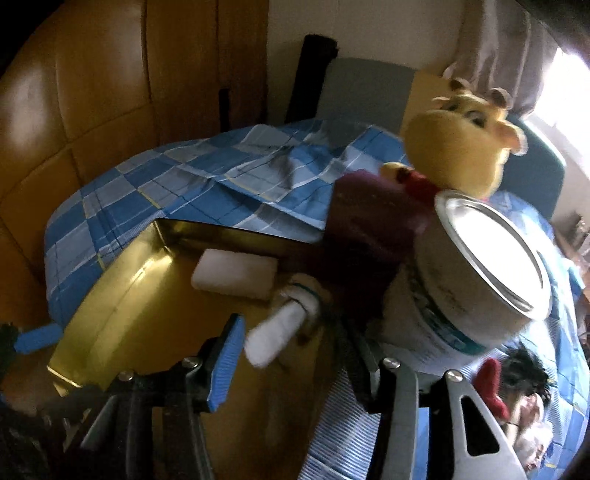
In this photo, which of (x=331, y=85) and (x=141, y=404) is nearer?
(x=141, y=404)

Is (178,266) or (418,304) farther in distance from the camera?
(178,266)

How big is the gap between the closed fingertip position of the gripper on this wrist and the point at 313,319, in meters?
0.080

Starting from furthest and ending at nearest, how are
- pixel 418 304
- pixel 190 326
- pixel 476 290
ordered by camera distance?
pixel 190 326 > pixel 418 304 > pixel 476 290

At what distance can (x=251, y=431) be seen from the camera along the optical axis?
6.34 inches

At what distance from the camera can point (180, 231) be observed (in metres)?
0.302

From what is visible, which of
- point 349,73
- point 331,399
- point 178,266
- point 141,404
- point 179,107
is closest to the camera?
point 141,404

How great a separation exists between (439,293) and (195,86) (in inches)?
46.10

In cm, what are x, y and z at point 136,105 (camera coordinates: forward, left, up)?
(59.3, 61.3, 61.0)

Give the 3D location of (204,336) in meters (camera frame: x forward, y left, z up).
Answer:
(0.224, 0.092, -0.085)

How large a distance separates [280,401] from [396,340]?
0.120 meters

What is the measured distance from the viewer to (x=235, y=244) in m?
0.286

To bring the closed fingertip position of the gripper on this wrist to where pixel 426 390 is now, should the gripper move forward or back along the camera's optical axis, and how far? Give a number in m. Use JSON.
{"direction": "back", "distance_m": 0.066}

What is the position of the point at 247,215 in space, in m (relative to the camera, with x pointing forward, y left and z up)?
(0.371, 0.071, 0.071)

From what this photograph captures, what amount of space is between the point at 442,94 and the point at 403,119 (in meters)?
0.202

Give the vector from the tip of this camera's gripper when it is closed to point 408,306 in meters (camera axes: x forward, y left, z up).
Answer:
(0.023, -0.089, 0.000)

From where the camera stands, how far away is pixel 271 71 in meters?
1.026

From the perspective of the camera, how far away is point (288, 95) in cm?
108.6

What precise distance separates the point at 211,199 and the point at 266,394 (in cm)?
34.8

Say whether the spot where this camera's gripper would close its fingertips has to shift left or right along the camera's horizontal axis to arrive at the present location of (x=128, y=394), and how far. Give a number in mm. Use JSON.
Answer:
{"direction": "left", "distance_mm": 57}

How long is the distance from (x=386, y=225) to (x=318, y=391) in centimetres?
17.3

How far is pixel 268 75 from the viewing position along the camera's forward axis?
1.055 meters

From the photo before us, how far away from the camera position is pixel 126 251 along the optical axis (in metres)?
0.248

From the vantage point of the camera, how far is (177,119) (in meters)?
0.794

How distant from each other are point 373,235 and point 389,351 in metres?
0.115

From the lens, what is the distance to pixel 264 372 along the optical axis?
20.1 cm

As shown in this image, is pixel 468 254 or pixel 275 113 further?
pixel 275 113
